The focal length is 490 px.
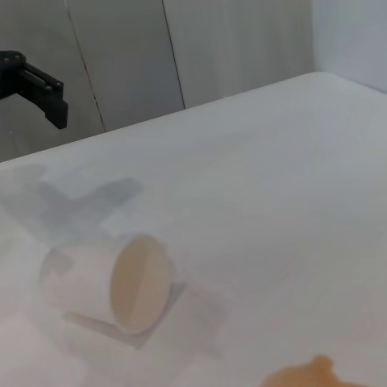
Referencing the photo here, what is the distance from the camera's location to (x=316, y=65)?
0.833 m

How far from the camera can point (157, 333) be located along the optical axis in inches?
14.60

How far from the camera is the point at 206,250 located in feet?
1.475

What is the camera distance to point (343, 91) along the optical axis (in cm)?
73.6

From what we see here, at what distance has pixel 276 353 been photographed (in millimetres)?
338

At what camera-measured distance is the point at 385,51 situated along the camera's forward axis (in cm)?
67.2

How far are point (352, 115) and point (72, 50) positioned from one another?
1.357 meters

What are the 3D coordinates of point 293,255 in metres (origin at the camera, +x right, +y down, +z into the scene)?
(0.087, 0.054, 0.425)

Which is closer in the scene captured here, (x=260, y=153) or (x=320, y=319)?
(x=320, y=319)

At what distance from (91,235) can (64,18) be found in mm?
1425

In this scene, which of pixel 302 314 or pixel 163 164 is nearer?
pixel 302 314

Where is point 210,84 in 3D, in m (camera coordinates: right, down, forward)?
(0.056, -0.369, 1.648)

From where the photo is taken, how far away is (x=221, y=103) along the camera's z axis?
0.777 meters

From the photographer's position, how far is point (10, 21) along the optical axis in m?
1.686

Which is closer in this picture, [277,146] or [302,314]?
[302,314]

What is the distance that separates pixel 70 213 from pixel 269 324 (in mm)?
279

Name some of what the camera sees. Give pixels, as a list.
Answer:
- translucent cup (115, 282)

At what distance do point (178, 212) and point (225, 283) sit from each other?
0.418 ft
